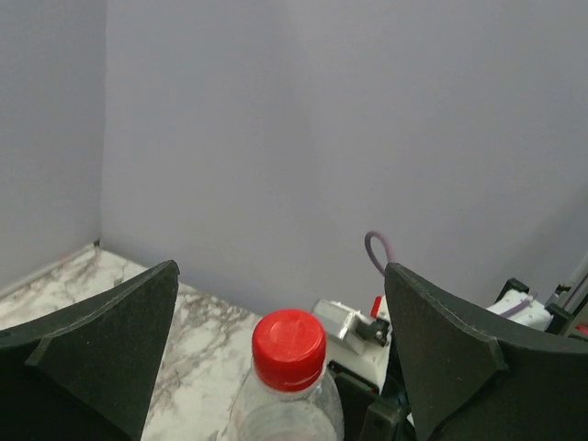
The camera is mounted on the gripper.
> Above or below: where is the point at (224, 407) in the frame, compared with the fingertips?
below
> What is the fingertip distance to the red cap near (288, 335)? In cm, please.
around 2.7 cm
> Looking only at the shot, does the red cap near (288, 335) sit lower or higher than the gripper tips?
lower
